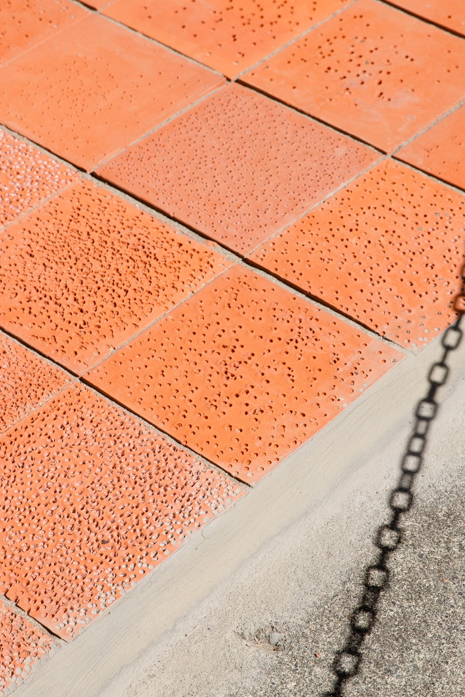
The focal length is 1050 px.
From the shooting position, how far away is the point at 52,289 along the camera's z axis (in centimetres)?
436

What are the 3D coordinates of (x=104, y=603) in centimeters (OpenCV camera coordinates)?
(-42, 83, 343)

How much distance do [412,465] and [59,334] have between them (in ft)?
4.88

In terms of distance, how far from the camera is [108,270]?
440 cm

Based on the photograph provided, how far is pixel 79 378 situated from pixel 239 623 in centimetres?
119

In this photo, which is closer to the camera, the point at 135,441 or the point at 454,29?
the point at 135,441

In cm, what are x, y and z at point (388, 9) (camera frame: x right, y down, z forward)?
(81, -176, 541)

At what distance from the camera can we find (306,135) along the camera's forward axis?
4856 millimetres

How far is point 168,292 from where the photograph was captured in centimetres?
431

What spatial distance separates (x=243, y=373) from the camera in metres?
4.01

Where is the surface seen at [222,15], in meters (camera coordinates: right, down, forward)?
(-0.05, -1.74, 5.45)

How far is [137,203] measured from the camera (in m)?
4.65

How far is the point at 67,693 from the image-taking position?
325 cm

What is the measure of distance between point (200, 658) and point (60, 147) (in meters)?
2.59

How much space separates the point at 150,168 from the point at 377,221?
108 cm

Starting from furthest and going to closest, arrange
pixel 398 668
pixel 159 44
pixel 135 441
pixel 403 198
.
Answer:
pixel 159 44 → pixel 403 198 → pixel 135 441 → pixel 398 668

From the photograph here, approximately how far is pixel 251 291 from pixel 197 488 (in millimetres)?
956

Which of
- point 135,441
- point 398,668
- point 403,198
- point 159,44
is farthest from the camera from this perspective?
point 159,44

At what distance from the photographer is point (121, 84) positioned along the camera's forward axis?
203 inches

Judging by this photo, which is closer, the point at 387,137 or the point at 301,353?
the point at 301,353

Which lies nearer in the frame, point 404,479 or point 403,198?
point 404,479

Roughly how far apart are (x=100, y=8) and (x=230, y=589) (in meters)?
3.42

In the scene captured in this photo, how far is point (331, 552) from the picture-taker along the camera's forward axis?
353 cm
